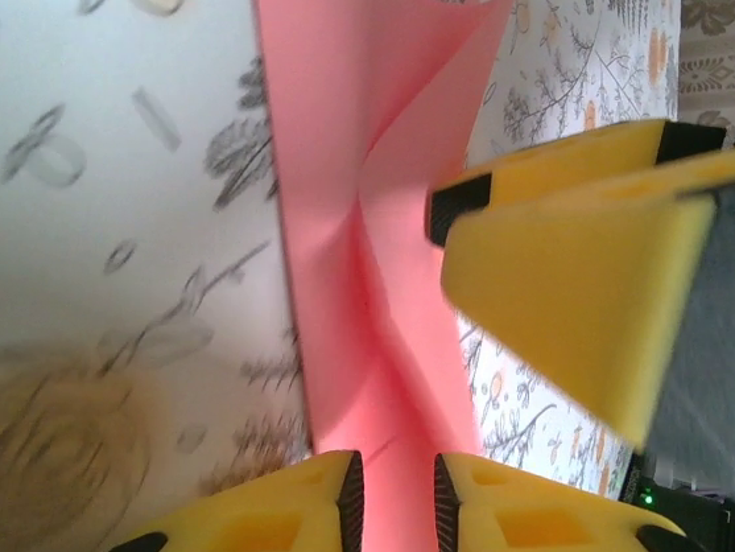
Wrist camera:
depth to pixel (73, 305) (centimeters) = 6.5
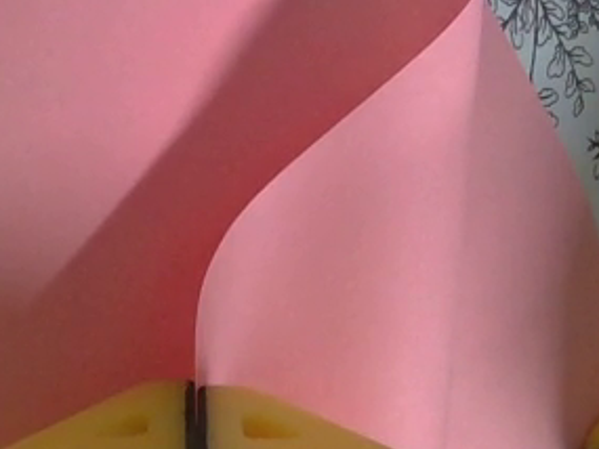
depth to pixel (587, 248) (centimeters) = 13.9
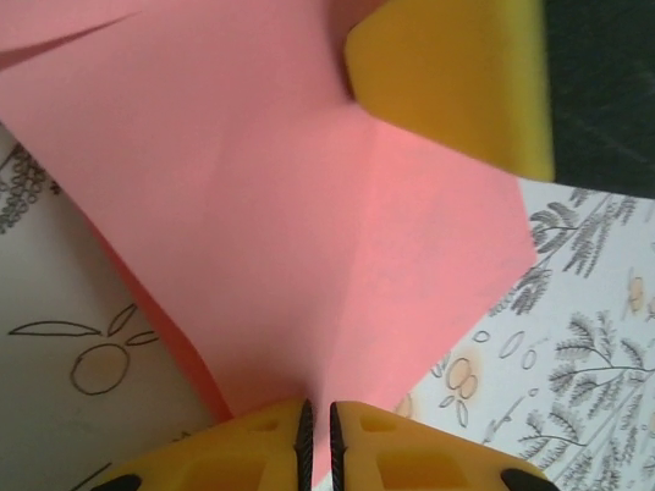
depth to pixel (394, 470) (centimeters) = 6.8
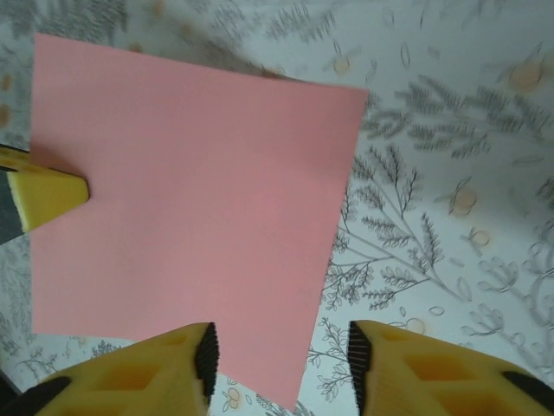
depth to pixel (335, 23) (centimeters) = 19.6
